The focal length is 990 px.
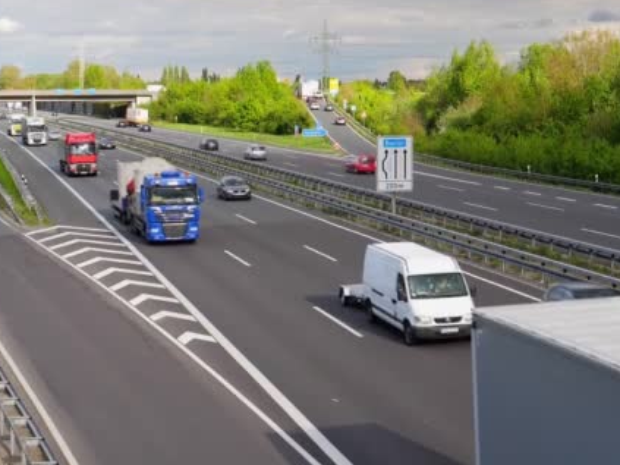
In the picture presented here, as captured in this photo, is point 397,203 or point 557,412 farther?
point 397,203

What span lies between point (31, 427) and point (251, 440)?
358cm

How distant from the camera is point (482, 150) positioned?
253 feet

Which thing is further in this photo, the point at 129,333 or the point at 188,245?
the point at 188,245

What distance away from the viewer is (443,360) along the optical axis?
2113cm

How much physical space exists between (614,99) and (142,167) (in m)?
46.1

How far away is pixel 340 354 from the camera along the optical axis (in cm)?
2181

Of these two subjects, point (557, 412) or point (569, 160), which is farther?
point (569, 160)

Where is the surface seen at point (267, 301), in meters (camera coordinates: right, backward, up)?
(-1.18, -27.53, -1.92)

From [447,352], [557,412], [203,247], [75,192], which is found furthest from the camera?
[75,192]

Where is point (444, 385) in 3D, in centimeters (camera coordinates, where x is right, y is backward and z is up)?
(261, -1932, -295)

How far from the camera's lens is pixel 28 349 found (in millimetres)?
22474

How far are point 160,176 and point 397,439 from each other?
77.5ft

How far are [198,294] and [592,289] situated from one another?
12594mm

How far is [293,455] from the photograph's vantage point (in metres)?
15.7

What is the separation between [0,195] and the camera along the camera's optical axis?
175ft

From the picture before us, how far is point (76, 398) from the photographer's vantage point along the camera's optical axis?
18.8m

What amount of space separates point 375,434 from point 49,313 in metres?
12.8

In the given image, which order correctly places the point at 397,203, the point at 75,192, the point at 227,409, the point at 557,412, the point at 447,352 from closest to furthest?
the point at 557,412
the point at 227,409
the point at 447,352
the point at 397,203
the point at 75,192

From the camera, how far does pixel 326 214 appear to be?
1841 inches

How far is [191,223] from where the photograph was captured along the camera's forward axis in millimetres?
37600

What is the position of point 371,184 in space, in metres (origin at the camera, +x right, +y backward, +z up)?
(3.92, -63.45, 3.09)

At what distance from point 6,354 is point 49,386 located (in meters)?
3.04
